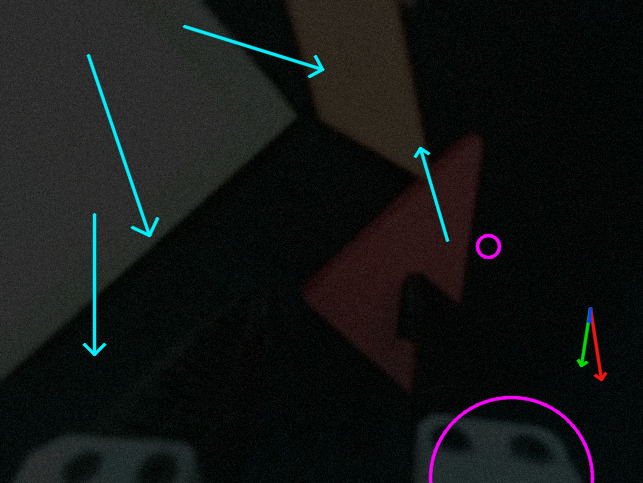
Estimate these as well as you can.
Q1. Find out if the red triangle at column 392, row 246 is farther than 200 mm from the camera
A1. nope

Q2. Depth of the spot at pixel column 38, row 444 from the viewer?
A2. 153 mm

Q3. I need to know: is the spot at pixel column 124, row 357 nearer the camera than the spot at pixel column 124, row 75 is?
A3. nope

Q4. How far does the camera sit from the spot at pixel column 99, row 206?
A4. 129 mm

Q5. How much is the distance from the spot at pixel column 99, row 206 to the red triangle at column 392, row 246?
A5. 87 mm

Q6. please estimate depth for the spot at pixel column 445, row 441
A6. 79 mm

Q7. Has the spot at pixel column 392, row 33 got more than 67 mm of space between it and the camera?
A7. yep

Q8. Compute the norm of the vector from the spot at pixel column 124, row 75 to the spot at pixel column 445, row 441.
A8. 113 mm

